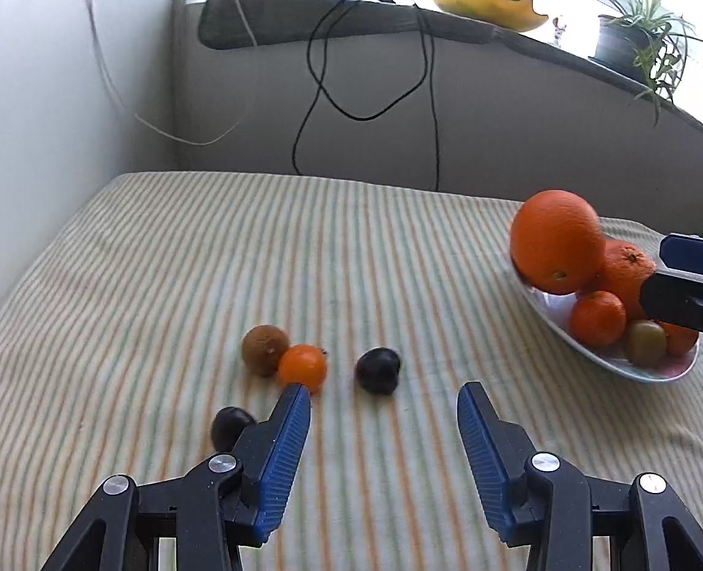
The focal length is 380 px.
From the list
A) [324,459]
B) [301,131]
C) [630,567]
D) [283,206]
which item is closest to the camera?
[630,567]

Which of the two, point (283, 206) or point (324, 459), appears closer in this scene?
point (324, 459)

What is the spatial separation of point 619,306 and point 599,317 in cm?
1.7

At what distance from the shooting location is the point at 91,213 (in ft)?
0.96

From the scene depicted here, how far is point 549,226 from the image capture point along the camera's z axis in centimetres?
19.4

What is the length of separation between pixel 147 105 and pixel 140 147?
0.198ft

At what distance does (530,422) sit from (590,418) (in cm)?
4.3

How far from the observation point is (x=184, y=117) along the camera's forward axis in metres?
0.49

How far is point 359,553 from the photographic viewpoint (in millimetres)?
122

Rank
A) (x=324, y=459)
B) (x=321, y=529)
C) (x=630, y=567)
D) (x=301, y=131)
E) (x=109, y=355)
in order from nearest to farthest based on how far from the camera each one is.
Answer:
(x=630, y=567)
(x=321, y=529)
(x=324, y=459)
(x=109, y=355)
(x=301, y=131)

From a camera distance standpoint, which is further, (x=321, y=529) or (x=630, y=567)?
(x=321, y=529)

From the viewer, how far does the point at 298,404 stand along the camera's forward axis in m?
0.10

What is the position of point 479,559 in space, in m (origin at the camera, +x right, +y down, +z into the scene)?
(0.051, 0.115, 0.119)

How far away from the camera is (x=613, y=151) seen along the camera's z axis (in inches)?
20.15

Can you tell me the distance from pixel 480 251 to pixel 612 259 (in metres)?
0.11

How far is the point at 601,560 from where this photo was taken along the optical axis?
0.12 m

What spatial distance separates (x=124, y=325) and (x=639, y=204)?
0.83 m

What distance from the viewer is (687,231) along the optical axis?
0.60 m

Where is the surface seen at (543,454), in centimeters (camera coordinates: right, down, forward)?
(4.2, 3.8, 6.9)

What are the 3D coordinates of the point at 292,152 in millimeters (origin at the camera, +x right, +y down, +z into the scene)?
(-91, -200, 538)

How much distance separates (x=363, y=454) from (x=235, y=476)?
9.8cm

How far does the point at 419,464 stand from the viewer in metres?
0.15
